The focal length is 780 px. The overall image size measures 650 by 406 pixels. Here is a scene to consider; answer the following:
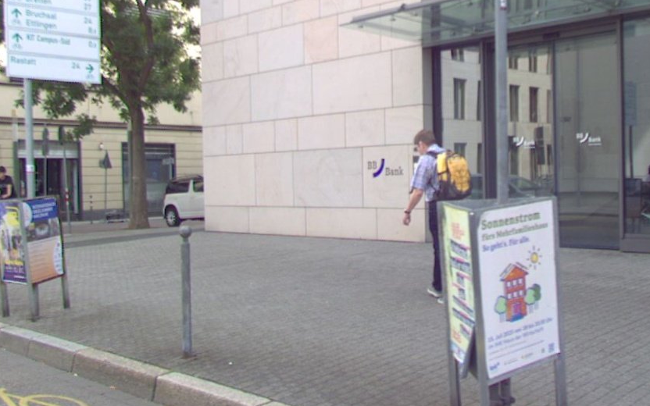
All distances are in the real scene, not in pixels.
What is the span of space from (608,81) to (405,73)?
19.4 meters

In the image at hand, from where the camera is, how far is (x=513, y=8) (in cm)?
415

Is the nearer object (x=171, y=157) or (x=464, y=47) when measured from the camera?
(x=464, y=47)

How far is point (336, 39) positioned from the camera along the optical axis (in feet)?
49.0

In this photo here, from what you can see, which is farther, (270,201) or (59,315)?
(270,201)

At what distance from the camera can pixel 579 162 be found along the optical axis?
3166 cm

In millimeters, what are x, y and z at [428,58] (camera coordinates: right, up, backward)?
(1824, 2447, -13408)

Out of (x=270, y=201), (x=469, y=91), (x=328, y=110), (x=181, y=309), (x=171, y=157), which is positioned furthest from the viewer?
(x=171, y=157)

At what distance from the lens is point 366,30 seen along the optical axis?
14.4m

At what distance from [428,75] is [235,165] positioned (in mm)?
5683

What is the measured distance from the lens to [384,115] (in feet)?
46.1

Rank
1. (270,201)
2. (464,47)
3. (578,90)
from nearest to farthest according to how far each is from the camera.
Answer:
1. (464,47)
2. (270,201)
3. (578,90)

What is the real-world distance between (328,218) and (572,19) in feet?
20.3

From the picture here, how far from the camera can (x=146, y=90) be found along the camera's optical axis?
927 inches

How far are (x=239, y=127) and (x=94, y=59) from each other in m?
8.43

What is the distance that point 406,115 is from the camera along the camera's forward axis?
1366 cm

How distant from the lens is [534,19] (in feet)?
38.3

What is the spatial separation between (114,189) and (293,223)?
72.7ft

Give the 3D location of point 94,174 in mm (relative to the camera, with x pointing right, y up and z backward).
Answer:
(-10176, 1267, -35588)

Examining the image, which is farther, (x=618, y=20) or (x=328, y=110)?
(x=328, y=110)

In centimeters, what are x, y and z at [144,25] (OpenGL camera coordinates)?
(-509, 493, -2265)

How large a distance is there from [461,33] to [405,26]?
4.80ft

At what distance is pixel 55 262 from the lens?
879cm
